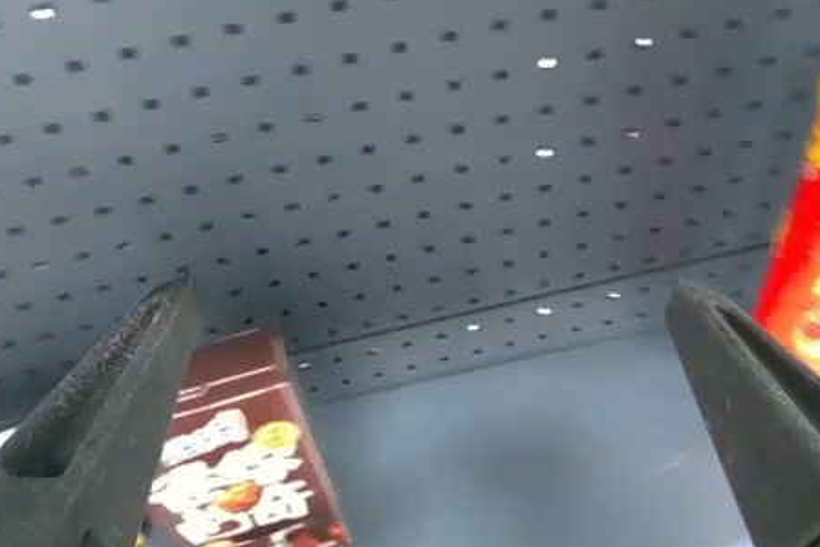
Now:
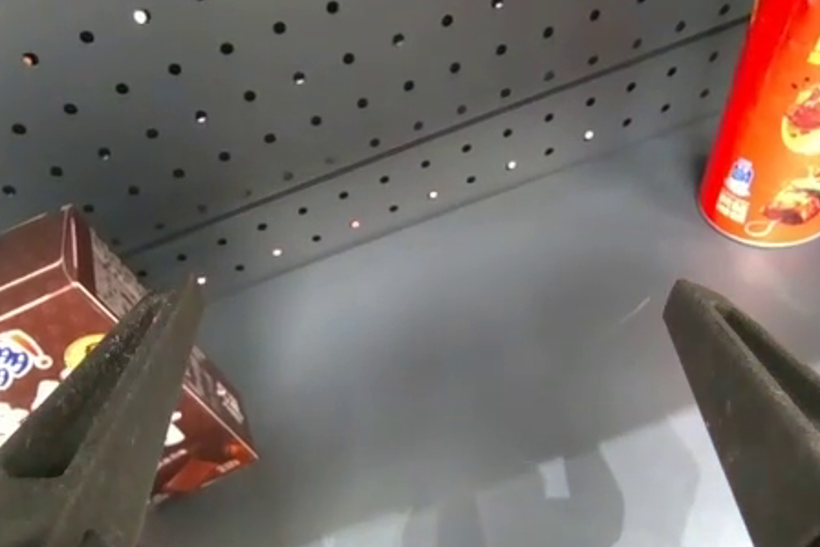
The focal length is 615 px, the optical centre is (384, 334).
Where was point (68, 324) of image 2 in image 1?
[267, 412]
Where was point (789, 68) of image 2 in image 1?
[802, 294]
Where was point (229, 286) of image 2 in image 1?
[334, 395]
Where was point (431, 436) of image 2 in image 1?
[496, 543]
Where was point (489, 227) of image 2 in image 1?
[554, 377]
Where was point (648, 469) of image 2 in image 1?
out of view
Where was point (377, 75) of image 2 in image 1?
[485, 253]
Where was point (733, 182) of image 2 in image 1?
hidden
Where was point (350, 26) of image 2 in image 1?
[472, 219]
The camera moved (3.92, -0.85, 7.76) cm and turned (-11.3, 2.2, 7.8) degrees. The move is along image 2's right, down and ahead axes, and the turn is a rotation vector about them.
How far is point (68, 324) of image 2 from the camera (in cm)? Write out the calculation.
Same point in image 1: (267, 412)
Lens distortion: small
With the camera's turn undone = (267, 412) rotated by (11.3, -2.2, -7.8) degrees = (247, 307)
Parallax in x = 247 − 68 = 179 px
Pixels from centre = 247 − 384 = -137 px
Depth = (focal length × move right − pixels from centre × move ahead) / parallax = (615 × 3.92 − (-137) × 7.76) / 179 = (2410.8 − (-1063.12)) / 179 = 3473.92 / 179 = 19.4 cm
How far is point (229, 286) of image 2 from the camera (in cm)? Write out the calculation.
Same point in image 1: (334, 395)
Lens distortion: small
With the camera's turn undone = (334, 395) rotated by (11.3, -2.2, -7.8) degrees = (311, 282)
Parallax in x = 311 − 229 = 82 px
Pixels from centre = 311 − 384 = -73 px
Depth = (focal length × move right − pixels from centre × move ahead) / parallax = (615 × 3.92 − (-73) × 7.76) / 82 = (2410.8 − (-566.48)) / 82 = 2977.28 / 82 = 36.3 cm
